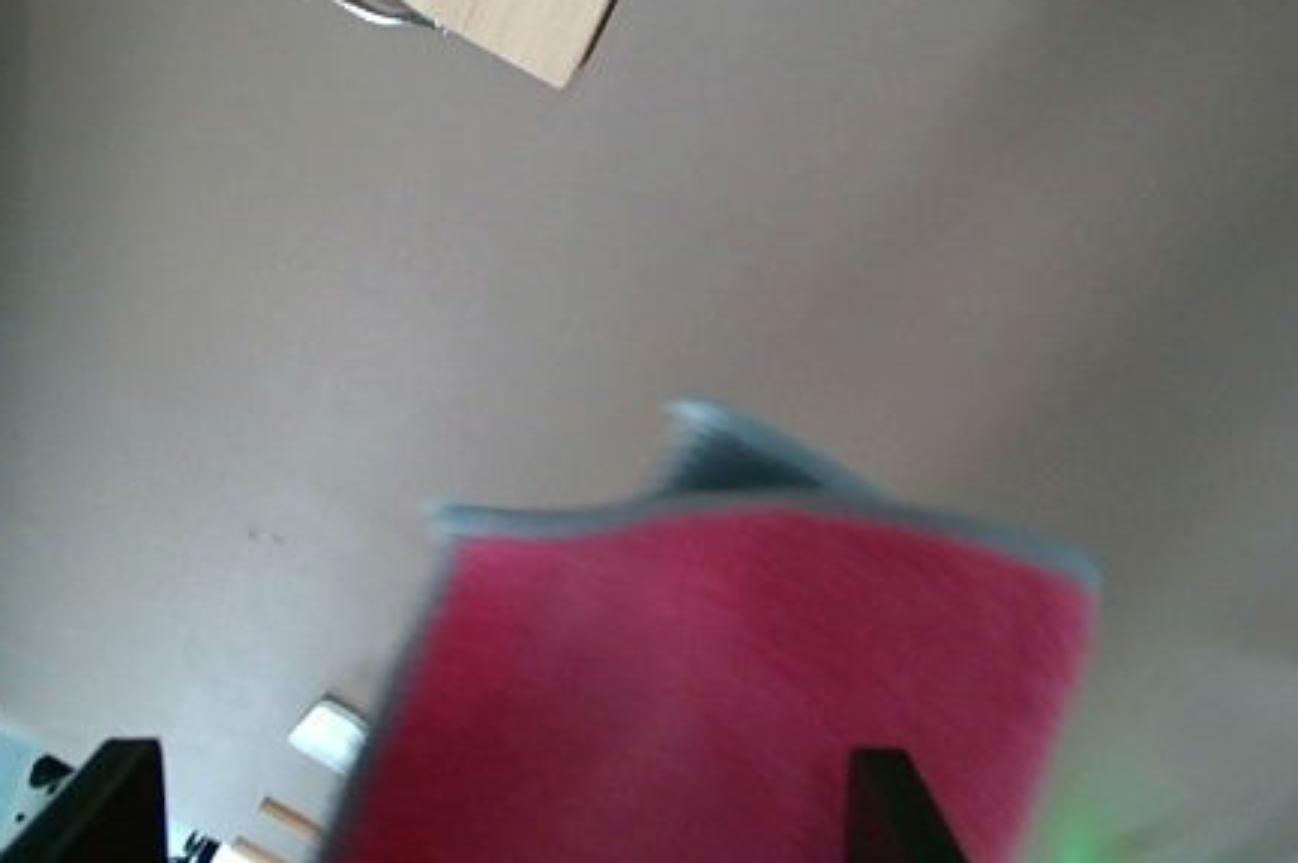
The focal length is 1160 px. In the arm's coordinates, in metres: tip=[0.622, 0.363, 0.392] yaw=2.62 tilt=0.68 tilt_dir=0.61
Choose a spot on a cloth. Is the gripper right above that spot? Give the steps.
Cloth: at (705, 792)
Where the gripper would land: (515, 768)
Offset right in the image: about 0.026 m
Offset up in the image: about 0.000 m
Image right, in the arm's axes = (cos(yaw), sin(yaw)) = (cos(2.62), sin(2.62)) = (-0.867, 0.498)
Image up, in the arm's axes = (-sin(yaw), cos(yaw)) = (-0.498, -0.867)
Move = offset right * image right + offset up * image up = 0.026 * (-0.867, 0.498) + 0.000 * (-0.498, -0.867) = (-0.023, 0.013) m
Target = tip + move = (0.622, 0.363) + (-0.023, 0.013) = (0.599, 0.376) m
Length of the move = sqrt((-0.023)^2 + 0.013^2) = 0.026 m
Lined up (within 0.02 m)? 0.026 >= 0.02, so no
